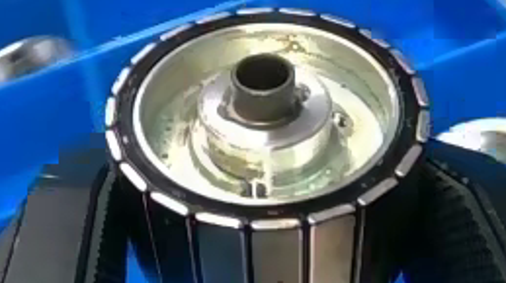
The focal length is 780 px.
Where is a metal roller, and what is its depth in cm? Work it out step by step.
Pixel: (268, 129)
Edge pixels: (120, 172), (417, 172)
Apparent size = 417 - 120 = 297 px
Actual size ≈ 3.1 cm
Distance = focal length * actual size / apparent size = 780 * 3.1 / 297 = 8.1 cm
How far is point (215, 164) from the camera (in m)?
0.085
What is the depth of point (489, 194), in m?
0.077
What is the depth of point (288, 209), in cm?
7.8
